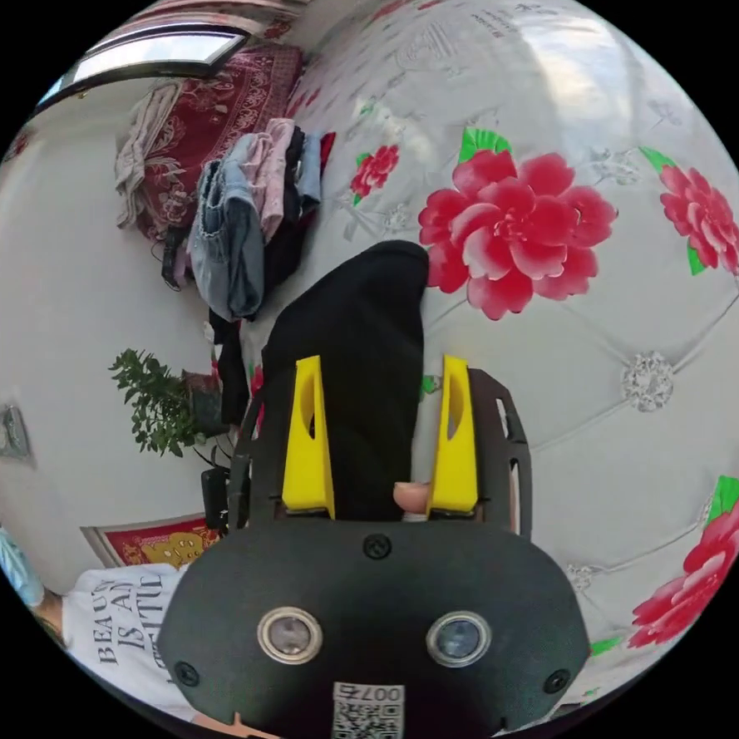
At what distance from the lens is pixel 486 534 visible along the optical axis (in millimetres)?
44

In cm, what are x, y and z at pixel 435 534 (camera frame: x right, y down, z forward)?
(1.6, 3.9, 4.6)

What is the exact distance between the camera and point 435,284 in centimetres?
21.6

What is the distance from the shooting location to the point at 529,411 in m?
0.15

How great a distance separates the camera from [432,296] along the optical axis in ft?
0.72

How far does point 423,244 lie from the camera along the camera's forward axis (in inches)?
9.07

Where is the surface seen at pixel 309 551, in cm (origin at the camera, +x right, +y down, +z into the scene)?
(-1.4, 4.2, 4.3)

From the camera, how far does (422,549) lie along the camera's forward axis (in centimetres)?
4.3

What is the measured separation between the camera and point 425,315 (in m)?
0.22

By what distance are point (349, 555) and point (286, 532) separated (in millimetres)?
16

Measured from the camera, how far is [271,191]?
31.6cm

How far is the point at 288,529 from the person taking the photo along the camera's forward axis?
4.7cm

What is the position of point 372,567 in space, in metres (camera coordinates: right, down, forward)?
(0.001, 0.044, 0.041)
